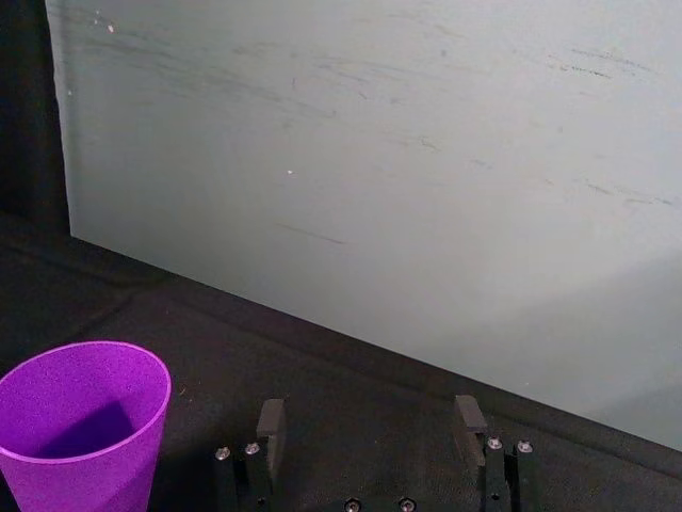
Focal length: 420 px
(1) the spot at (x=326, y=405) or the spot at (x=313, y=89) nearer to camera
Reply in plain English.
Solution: That's the spot at (x=326, y=405).
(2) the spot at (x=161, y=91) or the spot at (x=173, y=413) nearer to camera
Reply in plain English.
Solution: That's the spot at (x=173, y=413).
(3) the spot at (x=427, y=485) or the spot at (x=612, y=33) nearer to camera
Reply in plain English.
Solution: That's the spot at (x=427, y=485).
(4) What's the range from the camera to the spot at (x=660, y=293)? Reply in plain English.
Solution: Looks like 571 millimeters.
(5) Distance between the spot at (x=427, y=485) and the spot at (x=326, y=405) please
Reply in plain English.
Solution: Just about 84 millimeters.
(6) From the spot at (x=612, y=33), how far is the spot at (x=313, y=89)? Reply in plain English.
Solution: 369 millimeters or so.
